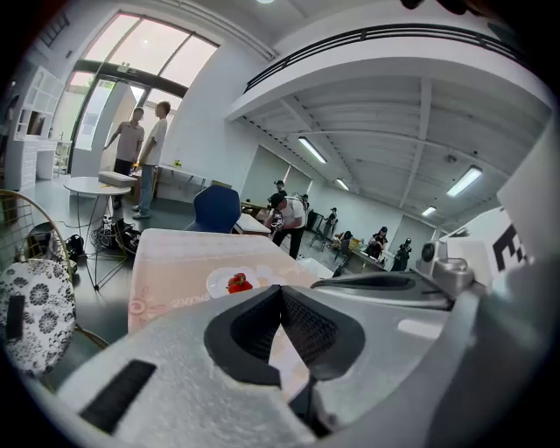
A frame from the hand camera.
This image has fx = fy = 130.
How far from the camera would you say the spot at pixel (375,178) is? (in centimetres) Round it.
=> ~362 cm
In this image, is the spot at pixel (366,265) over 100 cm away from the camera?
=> yes
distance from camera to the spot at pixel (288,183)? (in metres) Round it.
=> ~5.15 m
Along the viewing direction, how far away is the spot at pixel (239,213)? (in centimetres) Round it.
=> ~119 cm
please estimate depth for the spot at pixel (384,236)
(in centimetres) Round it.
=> ~290 cm
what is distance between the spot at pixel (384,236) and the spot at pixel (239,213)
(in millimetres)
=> ~3561 mm
